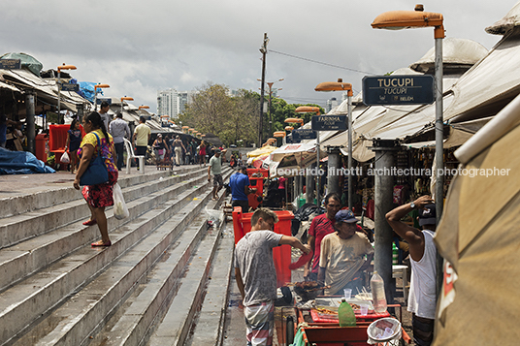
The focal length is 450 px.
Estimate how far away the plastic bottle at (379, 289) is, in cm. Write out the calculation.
Opposite edges: (375, 271), (381, 312)
True span ≈ 39.1 cm
Apparent span = √((381 − 375)² + (312 − 271)²) = 41 px
Depth = focal length × true span ÷ apparent span = 450 × 39.1 ÷ 41 = 429.1 cm
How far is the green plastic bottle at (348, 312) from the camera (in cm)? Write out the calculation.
Opposite edges: (344, 298), (346, 326)
True span ≈ 23.2 cm
Apparent span = √((346 − 344)² + (326 − 298)²) = 28 px
Depth = focal length × true span ÷ apparent span = 450 × 23.2 ÷ 28 = 372.9 cm
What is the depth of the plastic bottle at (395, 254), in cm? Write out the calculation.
Opposite edges: (394, 242), (394, 264)
True span ≈ 37.7 cm
Apparent span = 264 − 242 = 22 px
Depth = focal length × true span ÷ apparent span = 450 × 37.7 ÷ 22 = 771.1 cm
